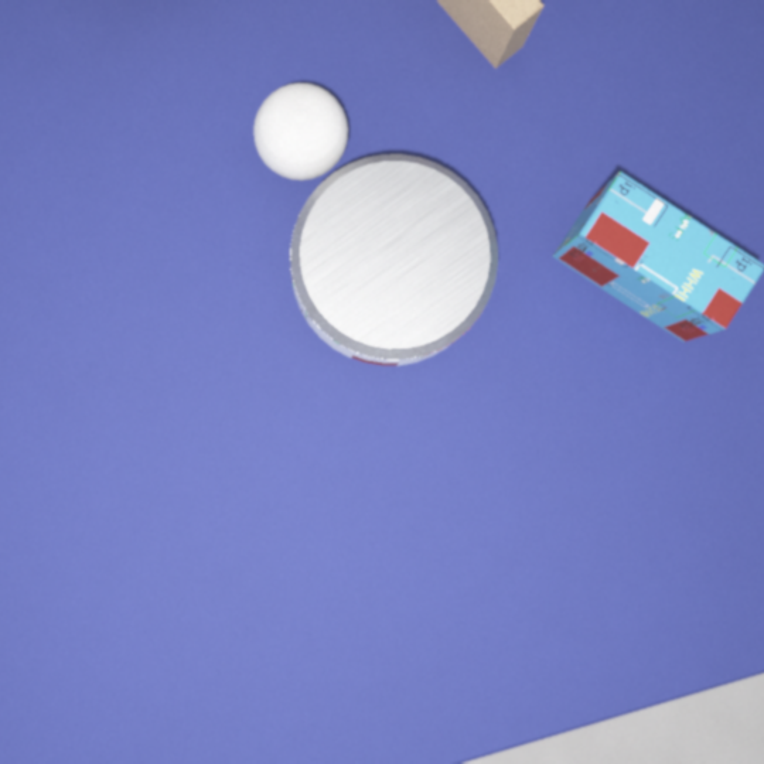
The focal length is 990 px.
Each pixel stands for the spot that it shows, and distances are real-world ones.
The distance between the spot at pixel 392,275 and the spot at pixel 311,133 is 66 mm.
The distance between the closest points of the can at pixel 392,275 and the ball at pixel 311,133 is 5 mm.
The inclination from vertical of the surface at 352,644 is 90°.
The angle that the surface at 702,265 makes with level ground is 0°.
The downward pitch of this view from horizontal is 84°.
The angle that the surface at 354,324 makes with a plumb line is 90°.
